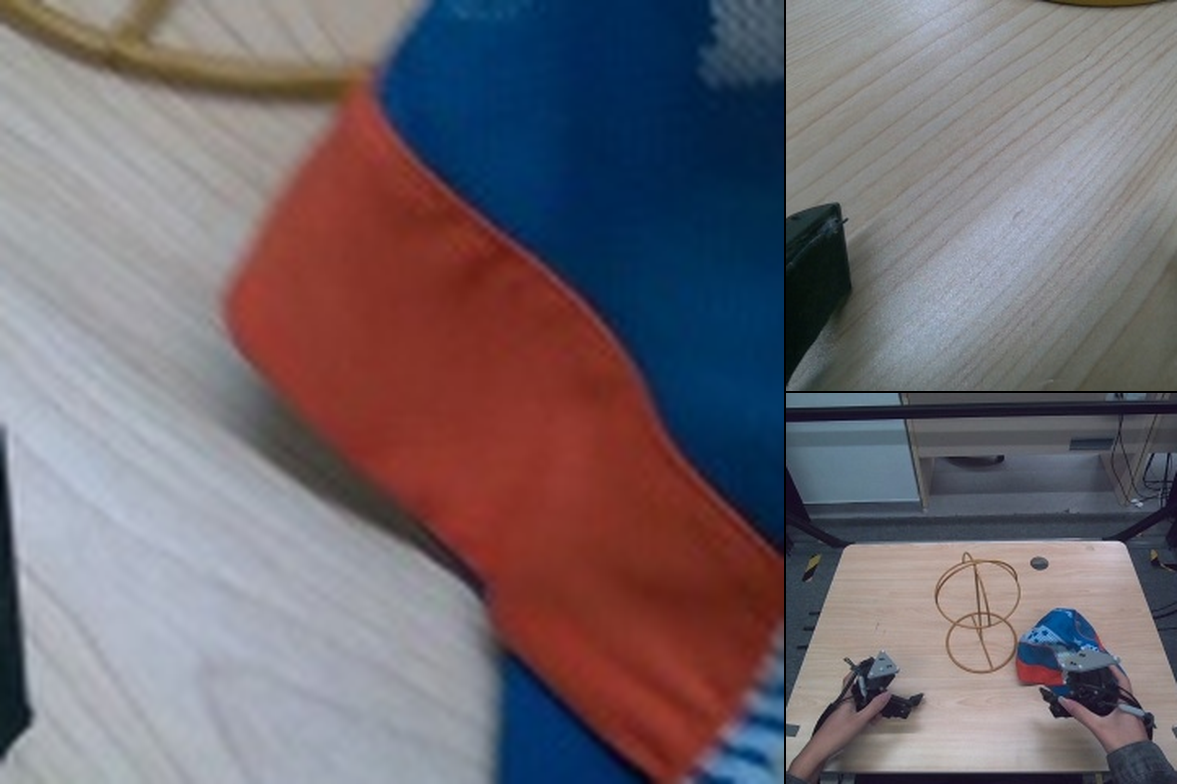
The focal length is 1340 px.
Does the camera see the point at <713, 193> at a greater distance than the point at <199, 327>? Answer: No
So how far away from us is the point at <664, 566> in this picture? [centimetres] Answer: That's 16.1 cm.
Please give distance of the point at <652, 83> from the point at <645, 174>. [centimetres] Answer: My estimate is 1.0 cm.
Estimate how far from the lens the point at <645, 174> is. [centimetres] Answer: It's about 15.3 cm away.
